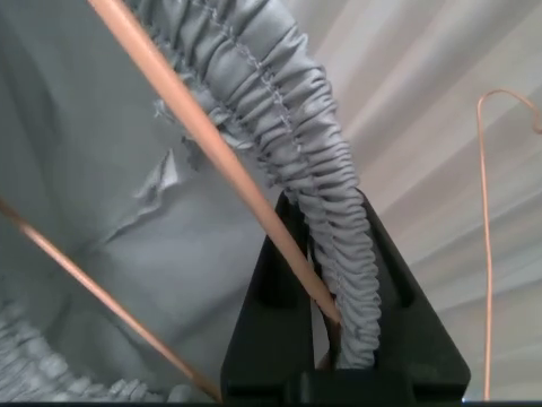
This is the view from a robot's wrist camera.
Looking at this photo, is the surface at (526, 50) or the surface at (522, 334) farther from where the picture was taken? Format: JSON
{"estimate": "surface at (522, 334)"}

Can you tell how far the surface at (398, 105) is from the camera? [inches] Format: JSON
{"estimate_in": 40.6}

How far is the surface at (498, 18) from where the picture was taken? [inches] Format: JSON
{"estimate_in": 30.1}

